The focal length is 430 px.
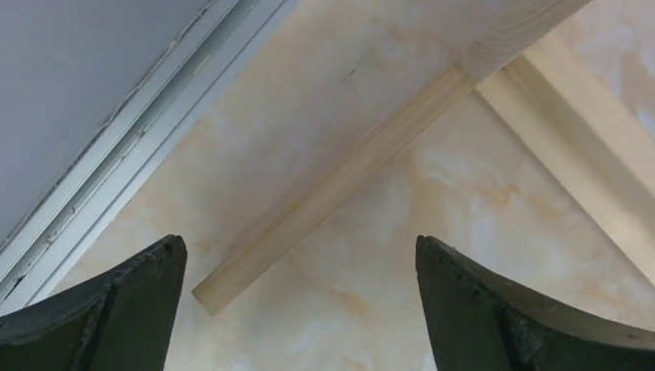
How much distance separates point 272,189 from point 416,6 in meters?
0.095

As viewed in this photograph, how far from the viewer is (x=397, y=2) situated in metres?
0.179

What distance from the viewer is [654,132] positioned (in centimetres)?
17.9

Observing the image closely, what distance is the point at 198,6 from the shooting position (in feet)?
0.573

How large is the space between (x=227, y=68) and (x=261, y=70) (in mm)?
14

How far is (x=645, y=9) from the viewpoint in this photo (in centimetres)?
18.2

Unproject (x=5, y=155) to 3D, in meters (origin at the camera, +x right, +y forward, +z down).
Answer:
(-0.120, 0.152, -0.011)

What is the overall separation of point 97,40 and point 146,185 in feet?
0.191

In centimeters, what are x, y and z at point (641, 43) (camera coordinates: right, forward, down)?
(12.6, 18.1, -5.7)

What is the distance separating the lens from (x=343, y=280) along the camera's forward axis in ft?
0.564

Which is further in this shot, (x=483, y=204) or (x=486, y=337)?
(x=483, y=204)

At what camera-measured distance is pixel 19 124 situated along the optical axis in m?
0.148

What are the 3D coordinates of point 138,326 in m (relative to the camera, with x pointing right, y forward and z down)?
(-0.047, 0.104, 0.035)

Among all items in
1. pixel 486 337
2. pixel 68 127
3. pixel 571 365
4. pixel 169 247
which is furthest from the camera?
pixel 68 127

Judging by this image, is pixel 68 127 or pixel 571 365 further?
pixel 68 127

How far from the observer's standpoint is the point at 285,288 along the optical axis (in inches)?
6.75

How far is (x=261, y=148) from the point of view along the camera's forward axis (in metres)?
0.175

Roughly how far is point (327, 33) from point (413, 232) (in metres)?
0.088

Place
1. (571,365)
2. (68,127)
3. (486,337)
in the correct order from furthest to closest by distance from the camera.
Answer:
(68,127), (486,337), (571,365)

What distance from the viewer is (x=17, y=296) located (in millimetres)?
172

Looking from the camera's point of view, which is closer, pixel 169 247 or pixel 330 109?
pixel 169 247

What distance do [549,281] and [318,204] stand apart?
0.096m

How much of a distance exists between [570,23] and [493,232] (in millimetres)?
91
